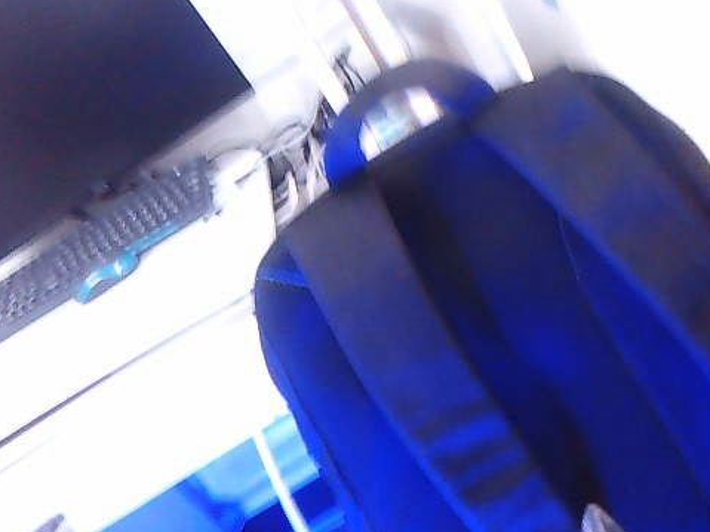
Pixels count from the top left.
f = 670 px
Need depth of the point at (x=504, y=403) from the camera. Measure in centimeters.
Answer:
40.6cm
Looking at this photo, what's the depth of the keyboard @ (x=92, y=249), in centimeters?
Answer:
93.9cm
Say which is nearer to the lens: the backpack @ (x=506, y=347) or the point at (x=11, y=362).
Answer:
The backpack @ (x=506, y=347)
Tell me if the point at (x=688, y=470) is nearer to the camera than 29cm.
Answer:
No
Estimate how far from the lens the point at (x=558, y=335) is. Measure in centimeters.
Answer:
40.8cm
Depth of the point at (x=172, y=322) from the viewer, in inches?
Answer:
28.7in
